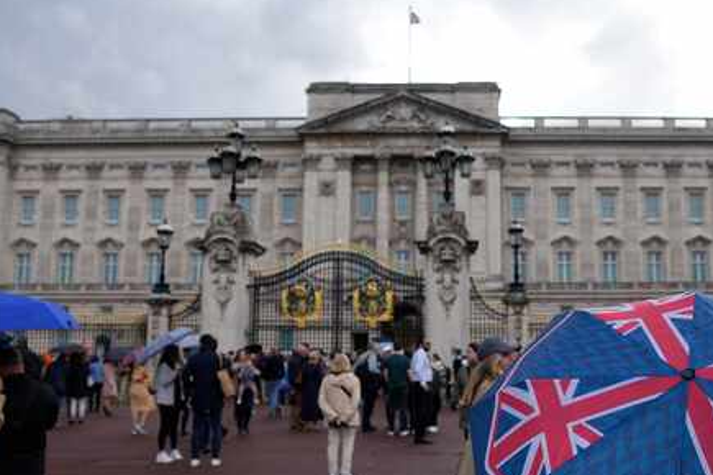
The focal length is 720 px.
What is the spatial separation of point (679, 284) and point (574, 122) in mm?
12836

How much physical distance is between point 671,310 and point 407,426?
40.1 feet

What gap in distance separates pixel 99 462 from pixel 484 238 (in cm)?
3652

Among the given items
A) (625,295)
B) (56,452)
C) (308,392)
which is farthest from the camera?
(625,295)

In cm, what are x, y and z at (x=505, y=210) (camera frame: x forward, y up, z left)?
(4638, 173, -966)

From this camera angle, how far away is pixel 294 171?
48.0 m

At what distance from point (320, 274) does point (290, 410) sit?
3.96 metres

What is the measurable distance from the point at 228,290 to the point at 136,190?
1318 inches

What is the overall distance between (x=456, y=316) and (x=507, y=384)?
1539 cm

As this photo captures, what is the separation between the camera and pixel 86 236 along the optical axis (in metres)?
48.8

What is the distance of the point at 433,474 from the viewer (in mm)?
9209

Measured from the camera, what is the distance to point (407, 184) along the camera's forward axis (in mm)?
46380

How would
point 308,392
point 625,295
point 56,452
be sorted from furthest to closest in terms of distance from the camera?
point 625,295 → point 308,392 → point 56,452

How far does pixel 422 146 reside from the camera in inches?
1818

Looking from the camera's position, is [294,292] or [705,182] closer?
[294,292]

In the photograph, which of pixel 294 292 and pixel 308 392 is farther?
pixel 294 292

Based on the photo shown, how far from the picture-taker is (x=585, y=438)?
70.1 inches

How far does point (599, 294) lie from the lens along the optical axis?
45173mm

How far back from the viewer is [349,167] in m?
46.5

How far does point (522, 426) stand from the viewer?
75.5 inches

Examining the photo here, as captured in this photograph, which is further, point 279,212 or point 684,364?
point 279,212

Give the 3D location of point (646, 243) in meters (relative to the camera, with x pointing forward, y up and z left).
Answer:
(46.65, -0.38, -19.00)

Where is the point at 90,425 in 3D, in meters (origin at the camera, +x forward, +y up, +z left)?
(15.03, -3.89, 5.49)
